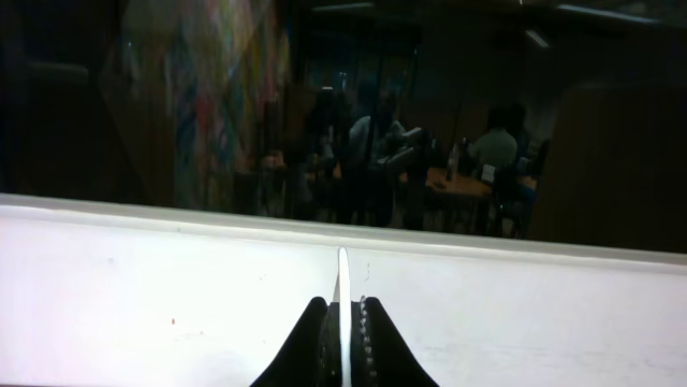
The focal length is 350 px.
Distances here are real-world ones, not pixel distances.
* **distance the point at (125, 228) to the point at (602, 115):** 1036 mm
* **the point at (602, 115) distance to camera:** 802 mm
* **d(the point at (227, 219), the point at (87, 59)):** 508 mm
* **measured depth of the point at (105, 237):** 618 mm
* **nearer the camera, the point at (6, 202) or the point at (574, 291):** the point at (6, 202)
